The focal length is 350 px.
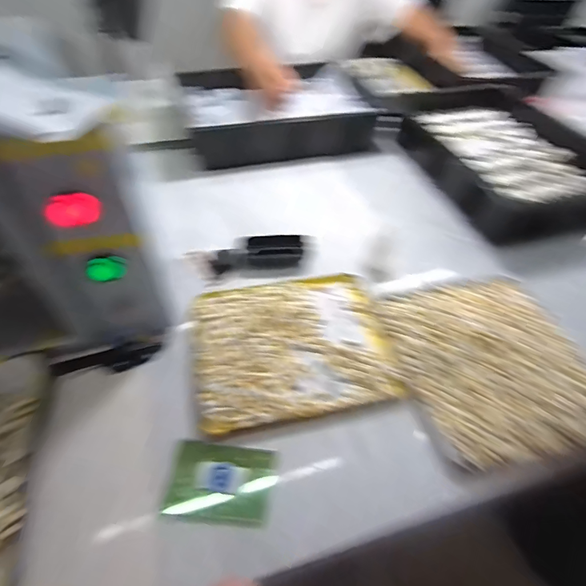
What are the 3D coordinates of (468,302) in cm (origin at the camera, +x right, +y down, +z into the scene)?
(24.3, 1.4, 48.3)

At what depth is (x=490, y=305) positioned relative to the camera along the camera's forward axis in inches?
19.02

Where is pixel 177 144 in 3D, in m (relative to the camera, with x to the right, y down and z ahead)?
(-0.251, -0.321, 0.757)

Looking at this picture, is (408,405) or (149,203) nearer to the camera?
(408,405)

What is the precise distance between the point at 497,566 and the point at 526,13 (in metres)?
2.421

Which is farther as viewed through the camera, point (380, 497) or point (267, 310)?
point (267, 310)

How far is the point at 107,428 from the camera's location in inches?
15.07

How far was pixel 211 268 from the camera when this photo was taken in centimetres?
53.3

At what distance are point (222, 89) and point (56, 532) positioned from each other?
87.3 cm

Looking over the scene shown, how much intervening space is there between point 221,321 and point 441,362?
0.282m

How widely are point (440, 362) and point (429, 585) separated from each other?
3.466 feet

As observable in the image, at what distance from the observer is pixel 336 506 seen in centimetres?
33.5

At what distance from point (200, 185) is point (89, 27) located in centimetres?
73.6

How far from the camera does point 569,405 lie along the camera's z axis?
39.6 centimetres

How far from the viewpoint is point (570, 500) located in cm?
104.4

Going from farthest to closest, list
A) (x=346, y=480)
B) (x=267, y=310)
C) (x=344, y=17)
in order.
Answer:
(x=344, y=17) → (x=267, y=310) → (x=346, y=480)

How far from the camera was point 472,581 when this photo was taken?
1.026 metres

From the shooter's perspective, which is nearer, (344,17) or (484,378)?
(484,378)

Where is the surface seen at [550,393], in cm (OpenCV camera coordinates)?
(29.2, 11.4, 39.7)

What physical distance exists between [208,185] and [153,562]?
1.956 ft

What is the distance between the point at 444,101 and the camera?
0.830 meters

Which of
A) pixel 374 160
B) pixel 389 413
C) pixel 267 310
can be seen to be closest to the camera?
pixel 389 413

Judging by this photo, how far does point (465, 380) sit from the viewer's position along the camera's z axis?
0.421 metres
